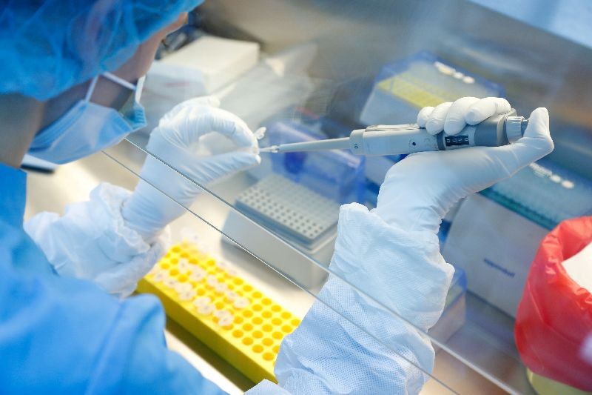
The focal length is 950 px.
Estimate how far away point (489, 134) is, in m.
0.851
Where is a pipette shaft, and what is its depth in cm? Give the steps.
Location: (418, 138)
Edges: (260, 150), (525, 127)
Size in the image = sqrt((525 - 260)^2 + (150 - 127)^2) = 266 px
True size: about 24.9 cm
Distance from the camera = focal length * true size / size in the image = 950 * 24.9 / 266 = 88.9 cm
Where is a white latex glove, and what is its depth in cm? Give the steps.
Location: (455, 168)
Edges: (377, 213), (545, 109)
Size in the image = sqrt((545 - 377)^2 + (213 - 109)^2) = 198 px
True size: about 18.4 cm
Distance from the camera = focal length * true size / size in the image = 950 * 18.4 / 198 = 88.3 cm
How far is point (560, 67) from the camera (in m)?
1.060
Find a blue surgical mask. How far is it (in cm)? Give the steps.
Location: (89, 127)
Edges: (31, 154), (139, 99)
Size in the image = sqrt((139 - 31)^2 + (154 - 99)^2) = 121 px
True size: about 11.8 cm
Distance from the camera = focal length * true size / size in the image = 950 * 11.8 / 121 = 92.6 cm
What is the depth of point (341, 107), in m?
1.090
